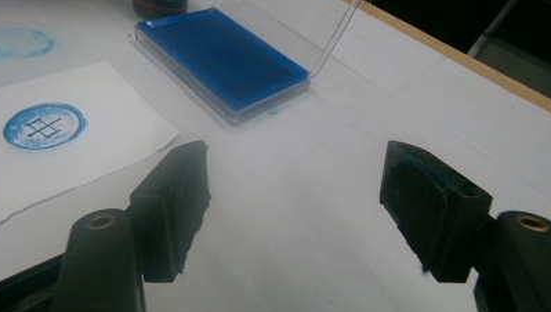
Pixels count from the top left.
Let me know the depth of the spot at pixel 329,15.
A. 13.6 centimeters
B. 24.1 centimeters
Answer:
B.
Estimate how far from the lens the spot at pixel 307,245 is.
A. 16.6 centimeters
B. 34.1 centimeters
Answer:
A.
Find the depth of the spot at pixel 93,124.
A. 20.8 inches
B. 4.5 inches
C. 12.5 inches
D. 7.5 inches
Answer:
D.
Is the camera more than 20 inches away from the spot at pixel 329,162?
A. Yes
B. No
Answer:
B.
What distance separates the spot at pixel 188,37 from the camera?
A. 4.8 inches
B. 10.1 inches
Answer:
B.
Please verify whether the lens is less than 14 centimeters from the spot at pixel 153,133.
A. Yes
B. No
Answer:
B.
